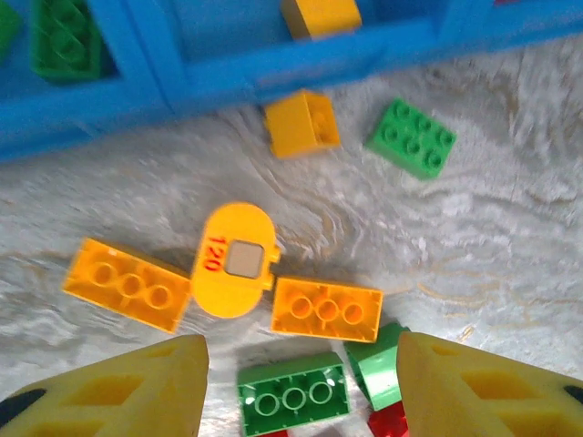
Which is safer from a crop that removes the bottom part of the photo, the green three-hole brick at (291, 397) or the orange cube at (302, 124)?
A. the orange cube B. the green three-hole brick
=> A
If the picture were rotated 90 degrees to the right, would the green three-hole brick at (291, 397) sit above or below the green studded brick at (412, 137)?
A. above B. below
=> A
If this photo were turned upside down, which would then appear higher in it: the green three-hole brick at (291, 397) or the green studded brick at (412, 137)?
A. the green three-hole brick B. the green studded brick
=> A
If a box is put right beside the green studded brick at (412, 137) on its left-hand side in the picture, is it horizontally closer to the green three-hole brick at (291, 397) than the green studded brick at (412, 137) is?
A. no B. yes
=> B
